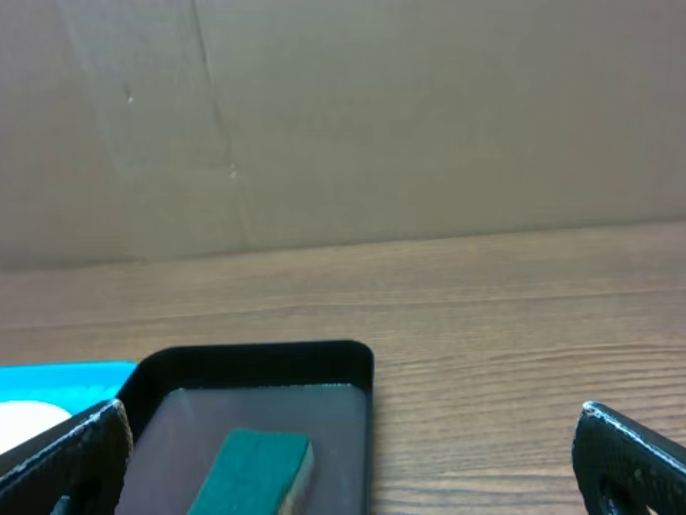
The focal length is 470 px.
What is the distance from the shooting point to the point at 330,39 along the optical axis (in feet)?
1.726

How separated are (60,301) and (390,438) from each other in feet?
1.532

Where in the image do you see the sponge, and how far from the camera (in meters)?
(253, 472), 0.274 meters

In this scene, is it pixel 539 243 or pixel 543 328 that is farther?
pixel 539 243

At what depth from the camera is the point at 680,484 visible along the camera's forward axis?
0.212 feet

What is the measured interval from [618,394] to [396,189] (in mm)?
355

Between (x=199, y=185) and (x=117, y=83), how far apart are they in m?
0.152

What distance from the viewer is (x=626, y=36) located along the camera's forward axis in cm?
50.9

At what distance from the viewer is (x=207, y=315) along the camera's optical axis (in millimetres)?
504

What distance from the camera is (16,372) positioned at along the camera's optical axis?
0.411m

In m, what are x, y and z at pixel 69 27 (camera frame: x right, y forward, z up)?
(-0.316, 0.534, 0.265)

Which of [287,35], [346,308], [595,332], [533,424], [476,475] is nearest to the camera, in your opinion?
[476,475]

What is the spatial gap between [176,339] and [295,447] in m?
0.231

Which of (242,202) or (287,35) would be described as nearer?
(287,35)

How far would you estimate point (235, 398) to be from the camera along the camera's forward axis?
37.6 centimetres

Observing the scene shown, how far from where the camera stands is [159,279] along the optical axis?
602 mm

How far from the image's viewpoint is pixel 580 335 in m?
0.401

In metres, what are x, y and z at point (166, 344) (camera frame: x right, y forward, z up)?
(-0.176, 0.464, -0.086)
